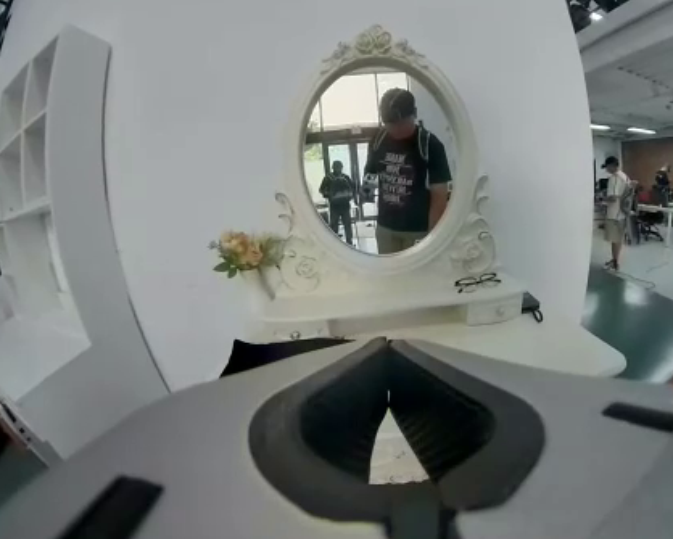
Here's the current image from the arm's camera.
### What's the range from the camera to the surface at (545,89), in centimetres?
45.9

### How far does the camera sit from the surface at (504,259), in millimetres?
665

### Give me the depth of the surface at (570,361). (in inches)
15.4

